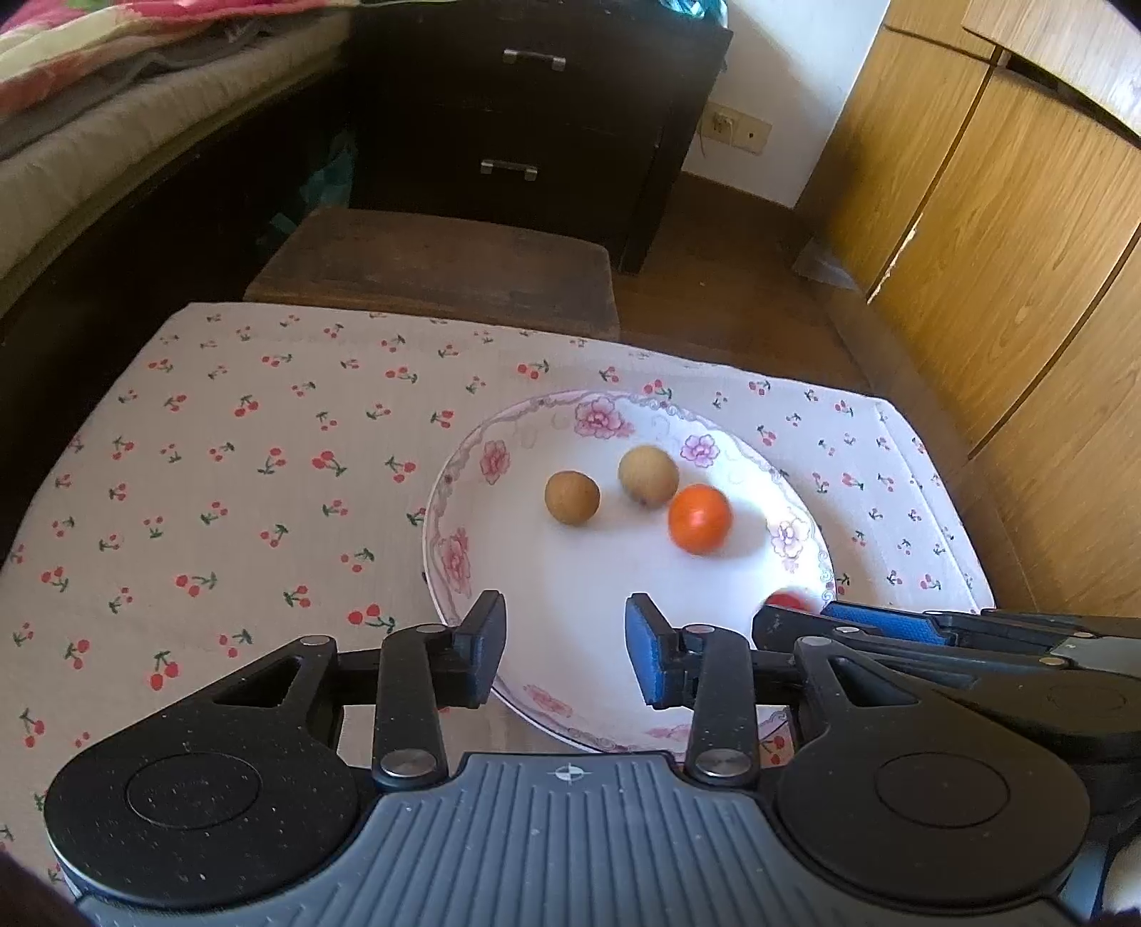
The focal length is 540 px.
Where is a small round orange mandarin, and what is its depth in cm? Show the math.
Location: (699, 518)
Opposite edges: (696, 554), (703, 484)
Apparent span = √((703 - 696)² + (554 - 484)²) = 70 px
Actual span ≈ 3.4 cm
Distance from the camera = focal length · actual span / apparent span = 540 · 3.4 / 70 = 26.2 cm
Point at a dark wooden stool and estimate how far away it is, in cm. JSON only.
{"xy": [442, 267], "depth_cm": 37.8}
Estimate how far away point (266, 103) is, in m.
0.411
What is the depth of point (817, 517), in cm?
30.1
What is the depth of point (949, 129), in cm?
63.1
